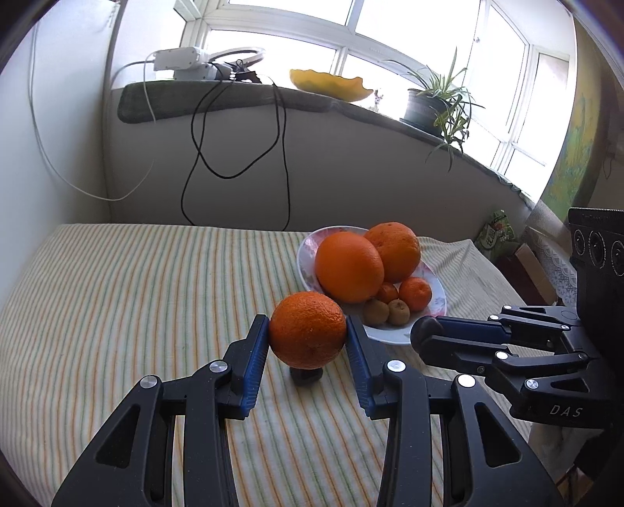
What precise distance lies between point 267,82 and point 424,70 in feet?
3.824

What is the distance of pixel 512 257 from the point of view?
0.665 metres

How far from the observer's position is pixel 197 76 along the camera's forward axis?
0.333 m

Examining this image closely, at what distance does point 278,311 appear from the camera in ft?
0.363

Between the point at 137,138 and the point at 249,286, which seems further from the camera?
the point at 137,138

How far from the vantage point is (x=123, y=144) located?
0.329 m

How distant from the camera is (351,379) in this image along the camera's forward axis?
18.3cm

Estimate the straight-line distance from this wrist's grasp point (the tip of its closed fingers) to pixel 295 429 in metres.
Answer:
0.087

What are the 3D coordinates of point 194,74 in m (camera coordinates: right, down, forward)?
(-0.223, -0.364, 0.329)

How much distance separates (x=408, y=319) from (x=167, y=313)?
232mm

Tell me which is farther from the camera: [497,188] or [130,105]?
[497,188]

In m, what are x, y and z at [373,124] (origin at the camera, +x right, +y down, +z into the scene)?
(0.140, -0.288, 0.441)

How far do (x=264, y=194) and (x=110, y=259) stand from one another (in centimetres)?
34.5

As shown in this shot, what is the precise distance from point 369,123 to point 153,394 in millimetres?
537

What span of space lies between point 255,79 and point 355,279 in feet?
1.463

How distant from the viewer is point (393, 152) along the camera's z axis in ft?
1.623

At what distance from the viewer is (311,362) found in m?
0.105

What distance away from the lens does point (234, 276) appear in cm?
24.3

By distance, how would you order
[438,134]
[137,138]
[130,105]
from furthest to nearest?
[438,134]
[137,138]
[130,105]

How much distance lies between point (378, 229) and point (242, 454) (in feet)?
0.844

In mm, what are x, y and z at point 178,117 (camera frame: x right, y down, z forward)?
(-237, -259, 338)

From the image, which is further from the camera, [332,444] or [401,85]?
[401,85]

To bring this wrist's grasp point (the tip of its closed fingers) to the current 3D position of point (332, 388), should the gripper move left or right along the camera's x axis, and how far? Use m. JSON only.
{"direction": "right", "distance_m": 0.020}

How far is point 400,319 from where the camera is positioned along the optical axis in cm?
22.0

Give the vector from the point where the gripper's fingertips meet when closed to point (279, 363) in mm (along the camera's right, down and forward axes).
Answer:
(-22, 51, 51)

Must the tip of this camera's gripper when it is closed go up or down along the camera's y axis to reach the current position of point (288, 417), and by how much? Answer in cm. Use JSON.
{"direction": "down", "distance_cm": 8.0}

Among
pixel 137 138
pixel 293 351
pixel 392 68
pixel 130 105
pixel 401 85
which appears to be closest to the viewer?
pixel 293 351
